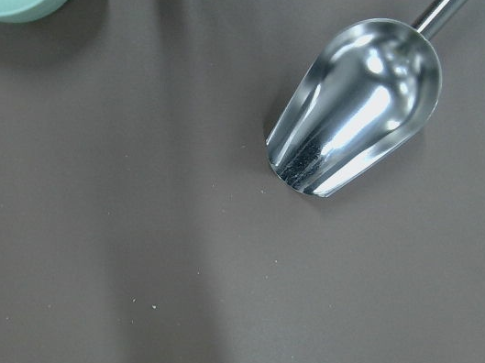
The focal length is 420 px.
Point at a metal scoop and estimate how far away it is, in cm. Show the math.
Location: (368, 93)
Opposite edges: (322, 51), (424, 122)
Span in pixels = sqrt((424 - 322)**2 + (122 - 51)**2) = 124 px
Real span ~ 9.9 cm
Distance = focal length * real span / span in pixels = 420 * 9.9 / 124 = 33.5 cm
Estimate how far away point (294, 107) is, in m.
0.35
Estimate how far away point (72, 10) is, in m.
0.38
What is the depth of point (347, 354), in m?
0.38
